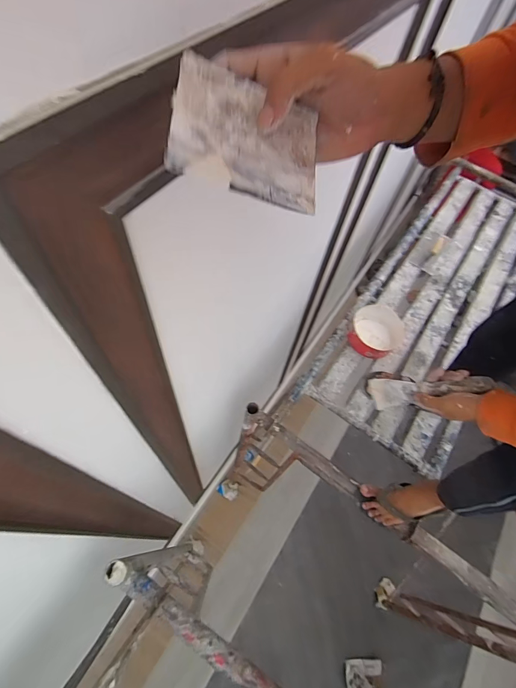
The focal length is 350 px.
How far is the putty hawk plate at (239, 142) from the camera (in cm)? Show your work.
Edge pixels: (171, 108), (316, 154)
True size across the line of sight ≈ 10.9 cm
Apparent size = sqrt((316 - 171)^2 + (154 - 108)^2) = 152 px
Depth = focal length * true size / apparent size = 350 * 10.9 / 152 = 25.1 cm
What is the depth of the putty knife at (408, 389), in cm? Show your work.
Edge pixels: (366, 383), (497, 386)
True size across the line of sight ≈ 22.9 cm
Apparent size = sqrt((497 - 366)^2 + (386 - 383)^2) = 131 px
Depth = focal length * true size / apparent size = 350 * 22.9 / 131 = 61.2 cm
